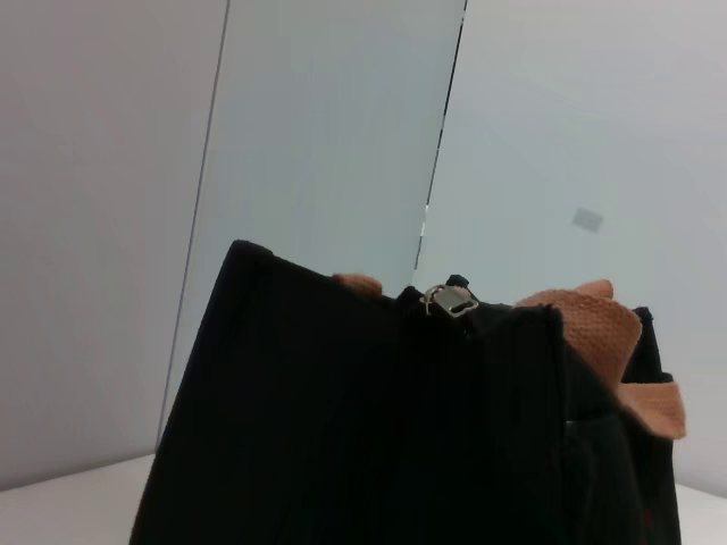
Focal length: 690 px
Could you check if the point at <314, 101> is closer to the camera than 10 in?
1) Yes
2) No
2
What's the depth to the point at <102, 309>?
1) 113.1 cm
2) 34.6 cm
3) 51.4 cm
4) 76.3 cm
3
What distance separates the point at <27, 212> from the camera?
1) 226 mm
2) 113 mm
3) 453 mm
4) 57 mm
3
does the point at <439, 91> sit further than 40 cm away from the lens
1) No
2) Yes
2
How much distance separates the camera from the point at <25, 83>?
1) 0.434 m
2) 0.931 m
1
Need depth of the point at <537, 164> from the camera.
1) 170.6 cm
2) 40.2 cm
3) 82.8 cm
3
